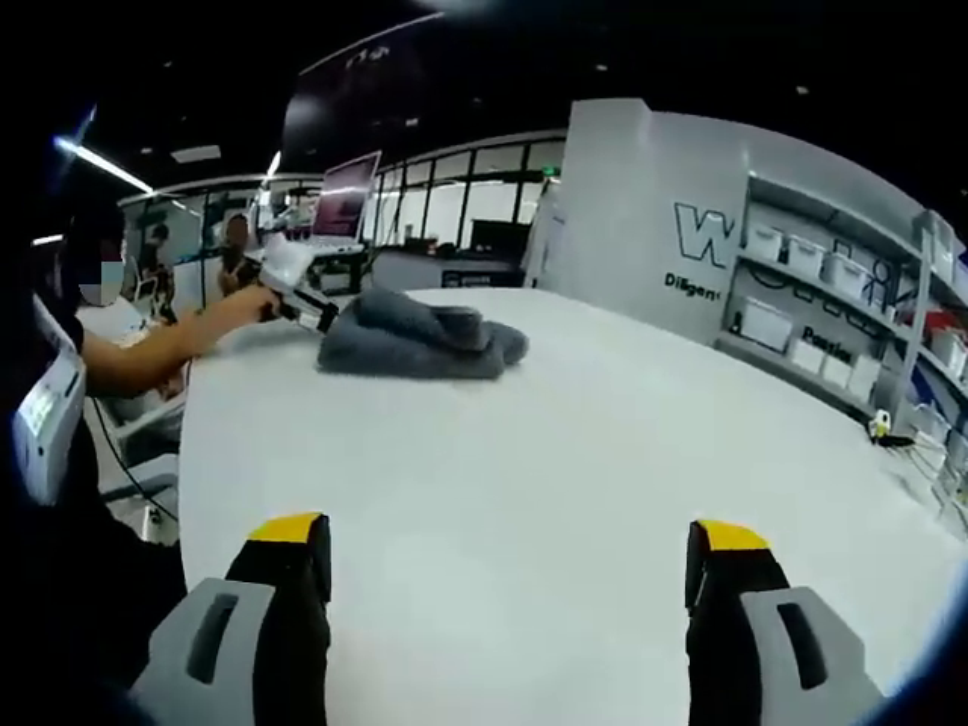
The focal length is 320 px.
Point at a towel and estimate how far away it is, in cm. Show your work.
Position in the image: (387, 333)
Edges: (420, 377), (427, 306)
Span in pixels = sqrt((427 - 420)^2 + (377 - 306)^2) = 71 px
Physical span: about 8.8 cm
Depth = focal length * physical span / span in pixels = 320 * 8.8 / 71 = 39.7 cm
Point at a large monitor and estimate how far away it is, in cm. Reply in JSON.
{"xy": [348, 182], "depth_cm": 66.2}
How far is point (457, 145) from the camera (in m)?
3.878
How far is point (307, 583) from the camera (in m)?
0.063
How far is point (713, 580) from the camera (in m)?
0.061
